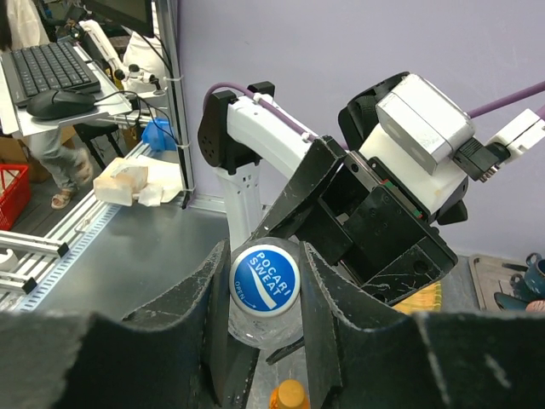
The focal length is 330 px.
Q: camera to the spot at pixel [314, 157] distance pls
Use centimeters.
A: It's about 20.9 centimeters away.
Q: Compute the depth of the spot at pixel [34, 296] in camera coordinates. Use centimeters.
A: 70.7 centimeters or so.
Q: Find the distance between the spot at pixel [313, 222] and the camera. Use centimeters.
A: The spot at pixel [313, 222] sits about 24.6 centimeters away.
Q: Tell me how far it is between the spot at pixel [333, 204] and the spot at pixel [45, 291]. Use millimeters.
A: roughly 740 millimeters
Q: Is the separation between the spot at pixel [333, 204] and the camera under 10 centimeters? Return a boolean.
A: false
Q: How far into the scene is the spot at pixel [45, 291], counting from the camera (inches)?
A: Its depth is about 28.2 inches.
